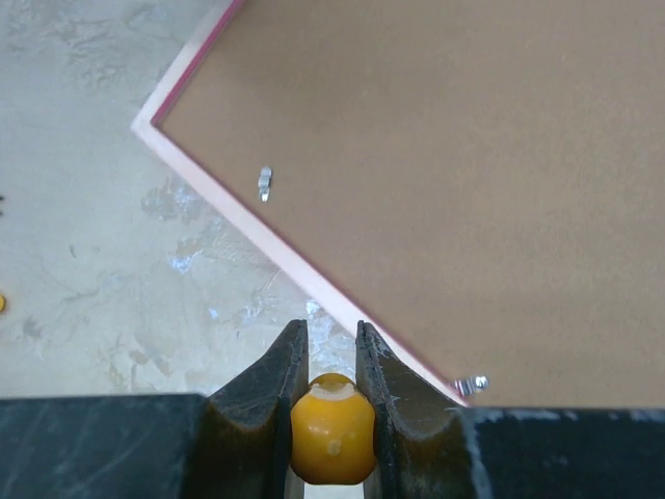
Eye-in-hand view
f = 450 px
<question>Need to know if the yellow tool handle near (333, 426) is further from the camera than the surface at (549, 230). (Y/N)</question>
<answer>N</answer>
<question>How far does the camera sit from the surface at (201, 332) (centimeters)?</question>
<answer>Roughly 32.3 cm from the viewpoint.</answer>
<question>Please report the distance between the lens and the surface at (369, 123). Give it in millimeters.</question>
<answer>Looks like 284 mm.</answer>
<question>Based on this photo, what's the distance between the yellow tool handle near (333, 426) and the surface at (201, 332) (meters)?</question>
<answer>Roughly 0.259 m.</answer>
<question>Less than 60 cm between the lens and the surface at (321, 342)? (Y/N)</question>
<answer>Y</answer>
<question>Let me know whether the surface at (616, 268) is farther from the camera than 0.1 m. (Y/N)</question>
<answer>Y</answer>
